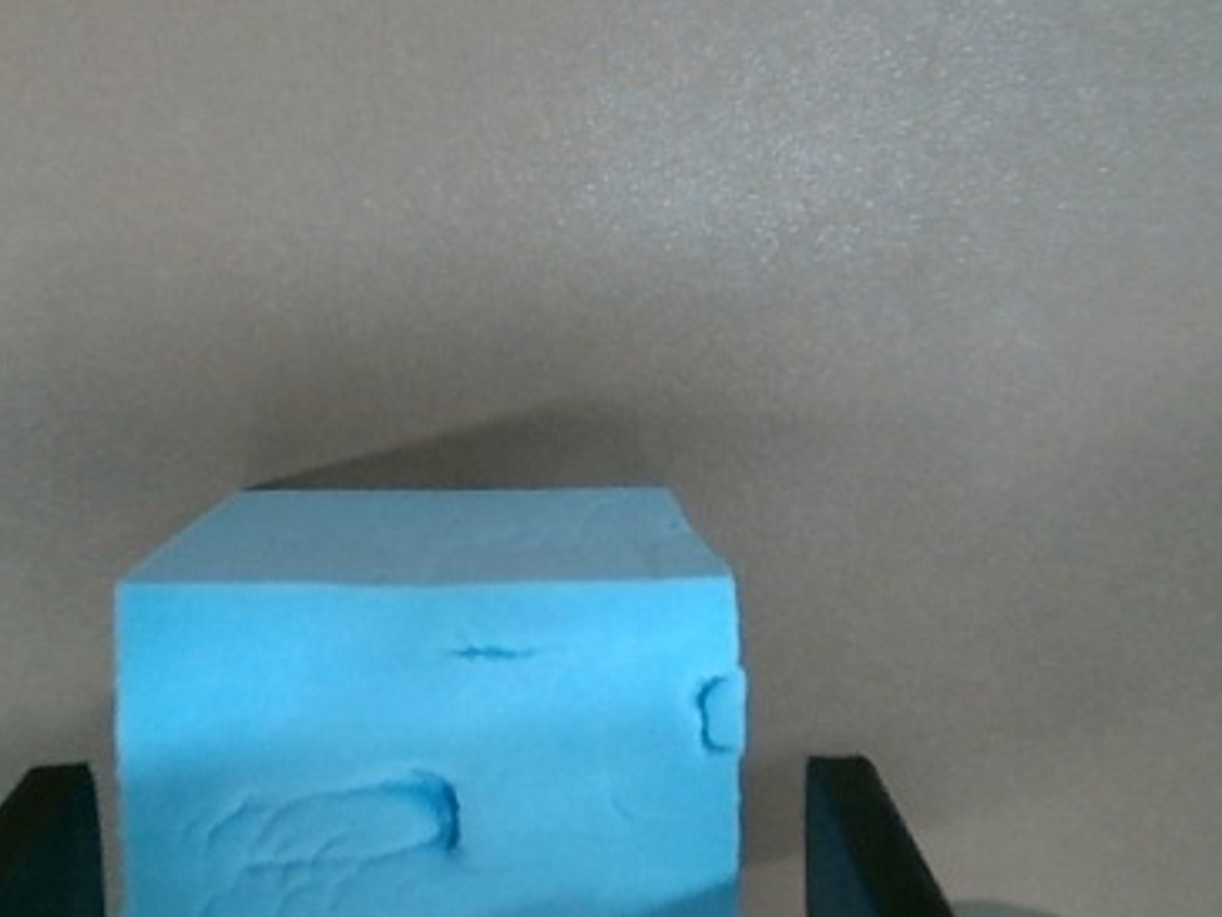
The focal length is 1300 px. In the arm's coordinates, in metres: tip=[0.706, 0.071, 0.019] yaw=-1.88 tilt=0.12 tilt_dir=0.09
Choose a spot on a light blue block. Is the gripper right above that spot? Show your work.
Light blue block: at (438, 727)
Where the gripper would land: (453, 794)
Error right in the image ≈ 0.004 m
Error up in the image ≈ 0.023 m
Image right, in the arm's axes = (cos(yaw), sin(yaw)) = (cos(-1.88), sin(-1.88)) = (-0.304, -0.953)
Image up, in the arm's axes = (-sin(yaw), cos(yaw)) = (0.953, -0.304)
Move = error right · image right + error up · image up = 0.004 · (-0.304, -0.953) + 0.023 · (0.953, -0.304) = (0.021, -0.011) m
Target = tip + move = (0.706, 0.071) + (0.021, -0.011) = (0.727, 0.060) m
Length of the move = √(0.021² + (-0.011)²) = 0.024 m
Lined up (within 0.02 m)? 0.024 ≥ 0.02, so no
